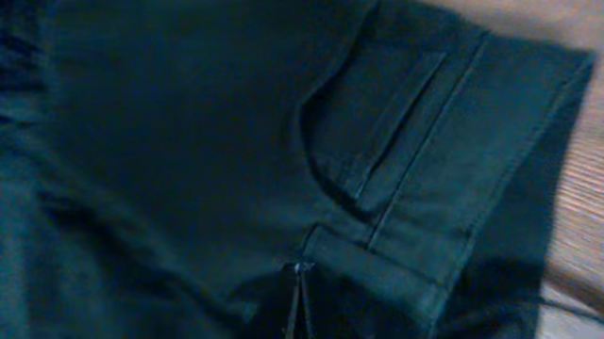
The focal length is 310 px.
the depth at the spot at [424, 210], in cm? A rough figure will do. It's about 15 centimetres away.
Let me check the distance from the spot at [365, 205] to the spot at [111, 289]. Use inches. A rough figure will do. 7 inches
